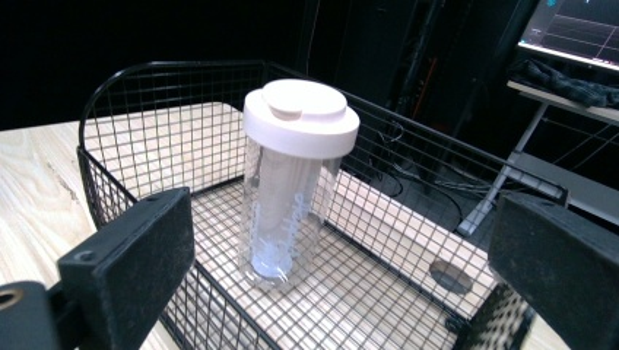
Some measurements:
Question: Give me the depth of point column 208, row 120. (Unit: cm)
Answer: 59.8 cm

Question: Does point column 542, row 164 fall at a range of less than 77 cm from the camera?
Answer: no

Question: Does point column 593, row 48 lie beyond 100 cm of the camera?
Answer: yes

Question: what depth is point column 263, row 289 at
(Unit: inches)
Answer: 11.6 in

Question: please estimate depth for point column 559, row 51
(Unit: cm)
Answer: 140.9 cm

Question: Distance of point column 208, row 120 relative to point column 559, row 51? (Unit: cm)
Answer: 160.7 cm

